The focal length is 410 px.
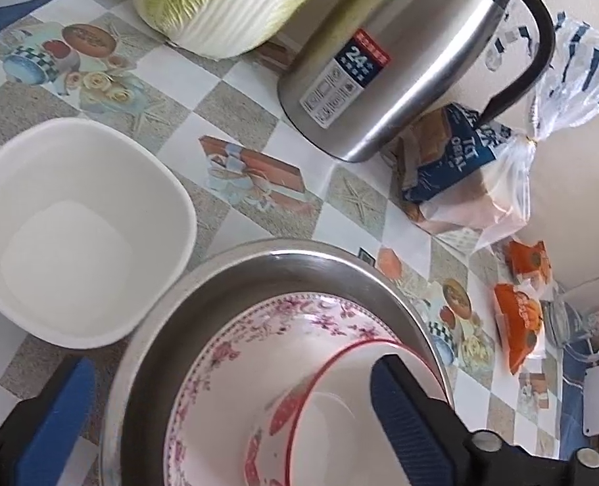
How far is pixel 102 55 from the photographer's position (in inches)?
11.02

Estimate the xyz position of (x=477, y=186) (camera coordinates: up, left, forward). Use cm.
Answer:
(5.0, -16.2, 33.7)

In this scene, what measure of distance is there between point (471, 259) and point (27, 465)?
0.471m

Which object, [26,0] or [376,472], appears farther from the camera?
[26,0]

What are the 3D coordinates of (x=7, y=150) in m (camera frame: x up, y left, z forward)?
(0.046, 0.137, 0.152)

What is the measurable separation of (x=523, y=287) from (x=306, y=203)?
31.0 centimetres

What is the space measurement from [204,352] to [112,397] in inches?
1.84

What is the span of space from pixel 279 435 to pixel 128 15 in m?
0.376

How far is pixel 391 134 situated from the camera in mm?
373

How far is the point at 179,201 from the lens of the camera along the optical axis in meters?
0.198

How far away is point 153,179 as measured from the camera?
20.0 centimetres

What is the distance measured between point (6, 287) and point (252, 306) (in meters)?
0.139

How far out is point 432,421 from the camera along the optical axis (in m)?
0.087

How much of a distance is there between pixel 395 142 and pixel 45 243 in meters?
0.385

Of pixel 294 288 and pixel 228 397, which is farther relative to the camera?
pixel 294 288

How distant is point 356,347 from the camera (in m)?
0.172

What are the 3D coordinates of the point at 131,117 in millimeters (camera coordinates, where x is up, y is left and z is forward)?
(95, 122, 273)

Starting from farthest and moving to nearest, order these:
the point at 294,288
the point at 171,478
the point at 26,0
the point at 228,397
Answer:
the point at 26,0 → the point at 294,288 → the point at 228,397 → the point at 171,478

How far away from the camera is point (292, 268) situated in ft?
0.735

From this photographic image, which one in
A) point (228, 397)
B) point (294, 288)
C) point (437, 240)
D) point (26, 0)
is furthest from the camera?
point (437, 240)

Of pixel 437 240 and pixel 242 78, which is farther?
pixel 437 240

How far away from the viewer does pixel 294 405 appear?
148 millimetres

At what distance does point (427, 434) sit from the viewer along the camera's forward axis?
0.085 metres
